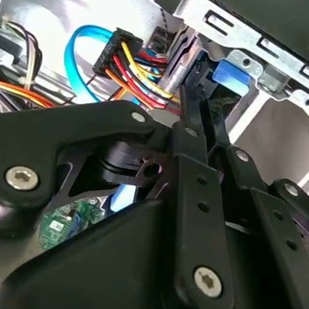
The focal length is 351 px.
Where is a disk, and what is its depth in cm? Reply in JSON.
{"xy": [228, 80], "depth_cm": 15.5}
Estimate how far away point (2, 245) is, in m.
0.067
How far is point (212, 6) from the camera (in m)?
0.134
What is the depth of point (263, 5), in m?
0.130
